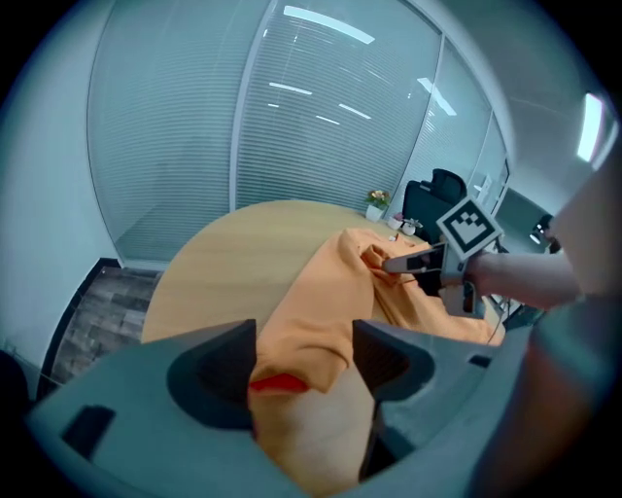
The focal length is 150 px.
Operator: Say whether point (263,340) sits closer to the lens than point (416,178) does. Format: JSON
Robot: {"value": true}
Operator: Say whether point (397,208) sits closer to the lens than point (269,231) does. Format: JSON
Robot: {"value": false}
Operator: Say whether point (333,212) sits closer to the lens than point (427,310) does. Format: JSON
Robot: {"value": false}
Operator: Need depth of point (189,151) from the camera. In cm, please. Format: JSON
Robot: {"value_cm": 53.2}
